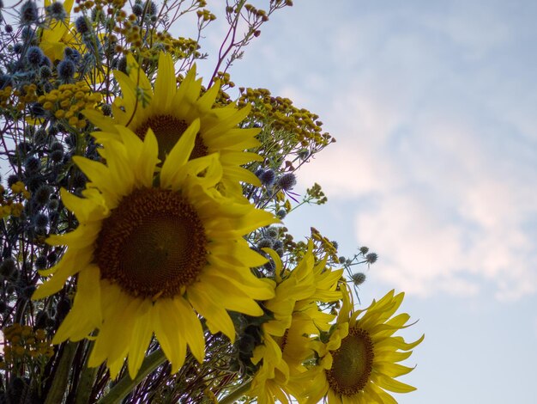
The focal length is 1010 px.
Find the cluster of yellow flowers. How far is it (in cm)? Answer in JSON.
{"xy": [70, 102], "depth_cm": 77.7}
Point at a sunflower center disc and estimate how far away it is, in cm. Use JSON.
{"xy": [152, 244], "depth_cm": 68.0}
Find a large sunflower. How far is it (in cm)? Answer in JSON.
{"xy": [156, 254], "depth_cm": 68.0}
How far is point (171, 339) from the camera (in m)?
0.687
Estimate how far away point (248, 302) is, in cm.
68.9
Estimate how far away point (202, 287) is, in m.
0.695
